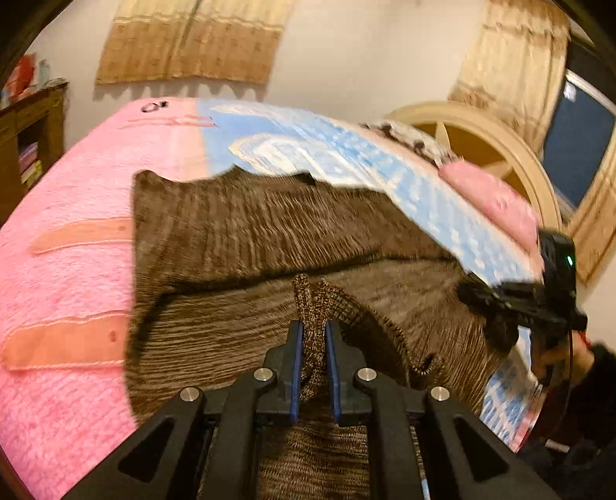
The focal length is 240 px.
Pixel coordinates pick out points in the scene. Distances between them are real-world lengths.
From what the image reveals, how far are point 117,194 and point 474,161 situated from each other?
1.669 metres

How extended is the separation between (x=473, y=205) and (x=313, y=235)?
2.860 feet

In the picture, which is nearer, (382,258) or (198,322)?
(198,322)

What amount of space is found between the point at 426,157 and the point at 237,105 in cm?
100.8

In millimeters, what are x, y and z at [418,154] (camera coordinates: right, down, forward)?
(625, -554, 1193)

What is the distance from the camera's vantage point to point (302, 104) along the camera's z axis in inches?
76.24

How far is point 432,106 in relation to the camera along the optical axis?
4.433 ft

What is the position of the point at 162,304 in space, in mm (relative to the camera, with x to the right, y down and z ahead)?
(-105, 37, 146)

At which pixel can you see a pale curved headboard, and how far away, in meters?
(500, 150), 0.997 meters

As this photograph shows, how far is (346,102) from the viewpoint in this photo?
6.719 feet

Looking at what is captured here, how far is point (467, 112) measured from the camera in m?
1.136

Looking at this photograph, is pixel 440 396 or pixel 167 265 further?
pixel 167 265

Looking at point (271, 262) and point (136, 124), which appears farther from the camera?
point (136, 124)

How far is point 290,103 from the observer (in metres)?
1.898

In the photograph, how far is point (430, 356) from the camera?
0.186 m

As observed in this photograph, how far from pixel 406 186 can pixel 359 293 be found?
0.470 meters

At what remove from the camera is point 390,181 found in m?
0.570

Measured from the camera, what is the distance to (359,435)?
112 millimetres
